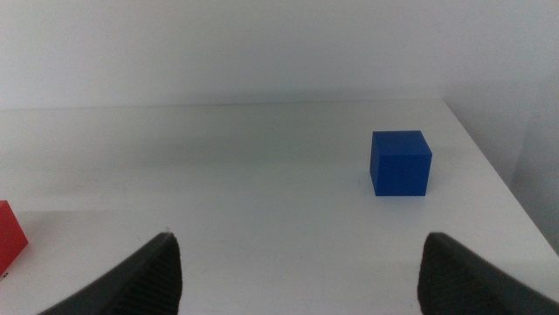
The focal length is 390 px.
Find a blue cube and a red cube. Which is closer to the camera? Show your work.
Blue cube: pixel (401, 164), depth ~ 39.1 cm
Red cube: pixel (9, 235), depth ~ 34.7 cm
Compare the depths: 34.7 < 39.1
Closer: red cube
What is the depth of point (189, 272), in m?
0.340
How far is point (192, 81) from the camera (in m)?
0.635
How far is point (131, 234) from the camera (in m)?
0.384
